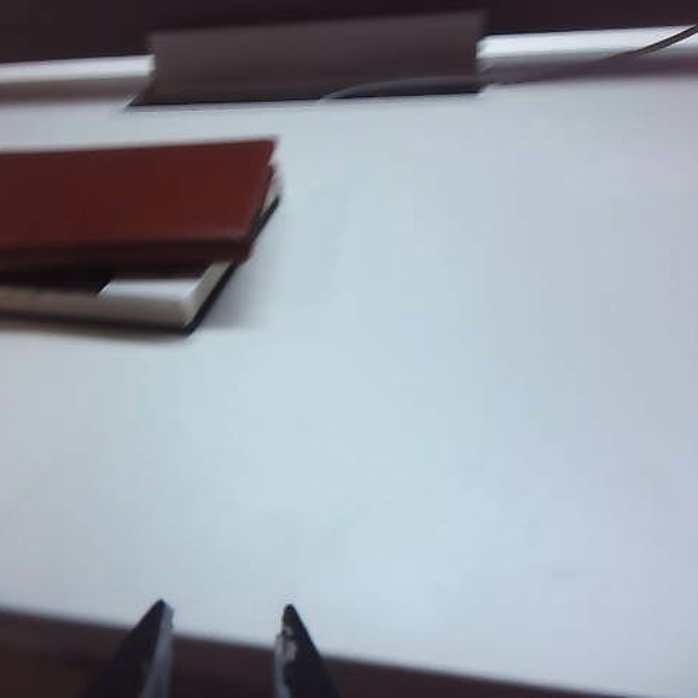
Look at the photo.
Operator: Would the thin dark red leather-like book @ x=143, y=207 remain out ahead of the end effector after it moves 10 centimetres forward? Yes or no?
Robot: Yes.
Operator: hand lined up w/ the thin dark red leather-like book @ x=143, y=207 to within 4 centimetres? Yes or no?
Robot: No.
